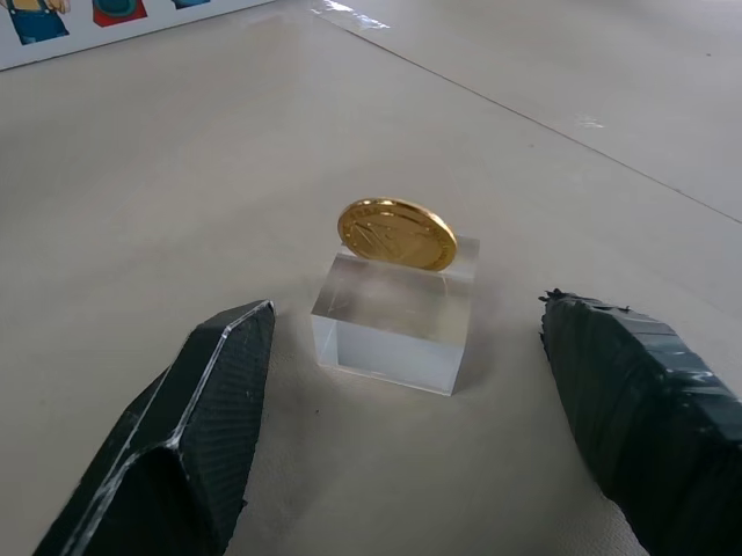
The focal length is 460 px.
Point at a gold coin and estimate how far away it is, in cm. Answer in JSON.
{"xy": [398, 233], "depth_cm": 10.1}
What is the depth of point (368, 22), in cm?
23.7
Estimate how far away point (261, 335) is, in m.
0.088
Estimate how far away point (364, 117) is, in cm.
17.5
